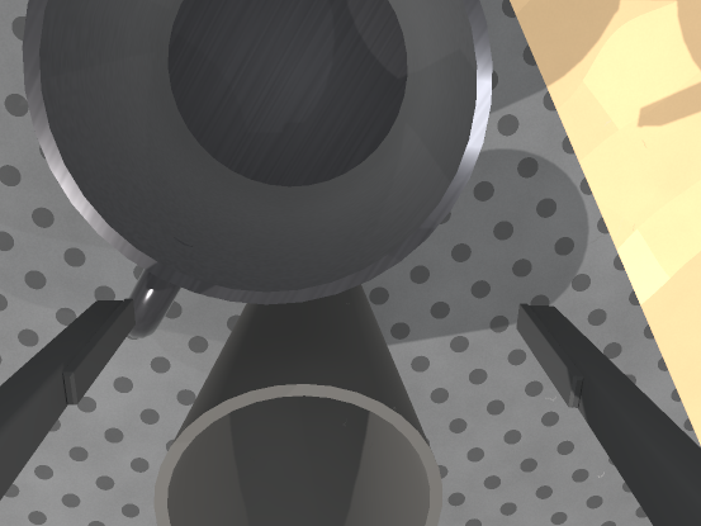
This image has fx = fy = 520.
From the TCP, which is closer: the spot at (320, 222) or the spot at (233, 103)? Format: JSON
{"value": "spot at (320, 222)"}
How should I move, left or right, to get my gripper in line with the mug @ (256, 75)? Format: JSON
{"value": "left"}
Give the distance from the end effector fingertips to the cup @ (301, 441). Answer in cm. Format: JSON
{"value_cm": 8.4}
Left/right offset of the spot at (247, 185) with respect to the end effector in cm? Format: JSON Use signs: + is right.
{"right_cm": -2.9}
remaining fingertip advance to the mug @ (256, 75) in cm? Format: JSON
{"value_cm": 8.3}
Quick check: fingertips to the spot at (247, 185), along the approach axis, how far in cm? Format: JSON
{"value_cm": 7.5}
